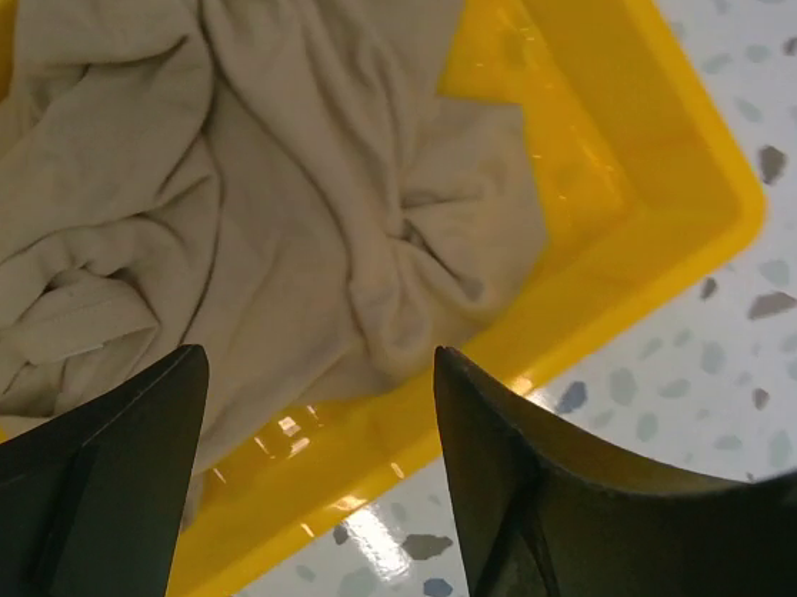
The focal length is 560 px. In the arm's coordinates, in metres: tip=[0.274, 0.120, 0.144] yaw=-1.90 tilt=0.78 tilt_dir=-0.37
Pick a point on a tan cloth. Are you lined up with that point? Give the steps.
Tan cloth: pixel (233, 170)
Going straight down, the gripper lands at: (318, 307)
Gap right in the picture ~ -0.035 m
Gap up in the picture ~ 0.059 m
Picture right, in the arm's axes = (cos(yaw), sin(yaw)) = (cos(-1.90), sin(-1.90)) = (-0.323, -0.946)
Picture up, in the arm's axes = (-sin(yaw), cos(yaw)) = (0.946, -0.323)
Move = gap right * picture right + gap up * picture up = -0.035 * (-0.323, -0.946) + 0.059 * (0.946, -0.323) = (0.067, 0.014) m
Goal = tip + move = (0.274, 0.120) + (0.067, 0.014) = (0.341, 0.134) m
Length of the move = sqrt(0.067**2 + 0.014**2) = 0.068 m
Lined up (within 0.02 m)? 0.068 >= 0.02, so no
